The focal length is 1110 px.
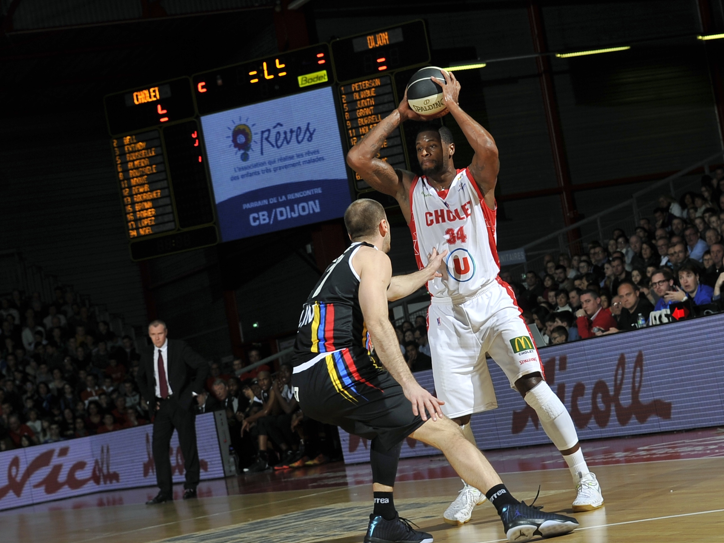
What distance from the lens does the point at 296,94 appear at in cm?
1766

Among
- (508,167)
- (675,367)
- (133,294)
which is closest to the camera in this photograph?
(675,367)

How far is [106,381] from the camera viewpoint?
2315 centimetres

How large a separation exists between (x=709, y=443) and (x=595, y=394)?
2254 mm

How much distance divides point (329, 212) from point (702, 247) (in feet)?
19.7

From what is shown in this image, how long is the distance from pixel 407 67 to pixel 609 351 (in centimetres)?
754

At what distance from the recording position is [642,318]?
11613 millimetres

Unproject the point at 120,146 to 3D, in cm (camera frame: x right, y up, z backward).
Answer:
(-402, 208, -1847)

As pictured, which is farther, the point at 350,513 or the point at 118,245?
the point at 118,245

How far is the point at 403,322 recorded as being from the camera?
57.7 feet

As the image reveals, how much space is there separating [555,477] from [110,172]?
21750mm

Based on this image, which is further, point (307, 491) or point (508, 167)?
point (508, 167)

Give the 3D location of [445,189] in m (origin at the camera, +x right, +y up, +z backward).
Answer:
(0.49, 0.49, -6.53)

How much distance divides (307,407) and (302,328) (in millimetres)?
432

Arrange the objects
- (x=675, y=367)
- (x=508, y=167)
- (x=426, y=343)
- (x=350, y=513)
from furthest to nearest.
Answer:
(x=508, y=167) → (x=426, y=343) → (x=675, y=367) → (x=350, y=513)

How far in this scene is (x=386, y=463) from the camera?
594cm

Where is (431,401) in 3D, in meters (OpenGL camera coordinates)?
(0.34, -0.64, -5.42)

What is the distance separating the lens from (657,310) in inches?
450

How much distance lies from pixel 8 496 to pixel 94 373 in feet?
16.1

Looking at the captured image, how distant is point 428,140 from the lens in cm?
633

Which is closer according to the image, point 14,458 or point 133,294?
point 14,458

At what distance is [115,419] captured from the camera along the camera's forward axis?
19906mm

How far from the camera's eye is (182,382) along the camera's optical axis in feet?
43.3
